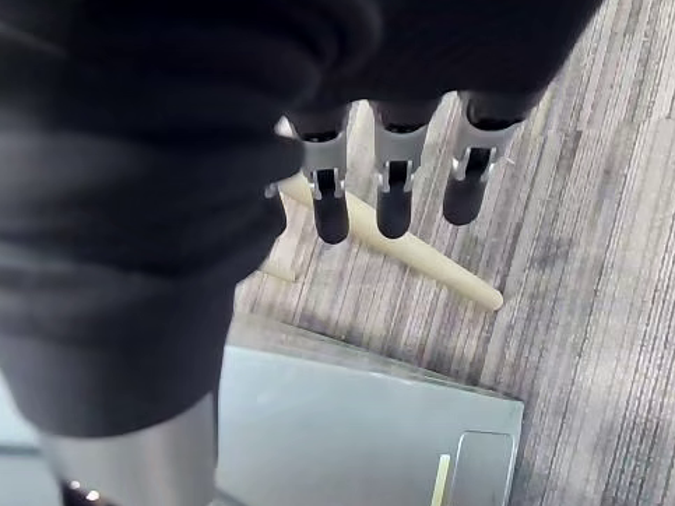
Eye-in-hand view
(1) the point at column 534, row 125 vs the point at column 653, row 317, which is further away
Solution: point at column 534, row 125
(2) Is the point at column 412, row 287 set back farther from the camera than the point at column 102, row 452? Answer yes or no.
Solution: Yes.
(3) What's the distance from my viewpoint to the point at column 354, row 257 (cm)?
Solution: 65.4
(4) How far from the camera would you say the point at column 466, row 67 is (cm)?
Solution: 8.5
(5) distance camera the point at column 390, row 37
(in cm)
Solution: 7.5
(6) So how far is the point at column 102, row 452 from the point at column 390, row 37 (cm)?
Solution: 7.7
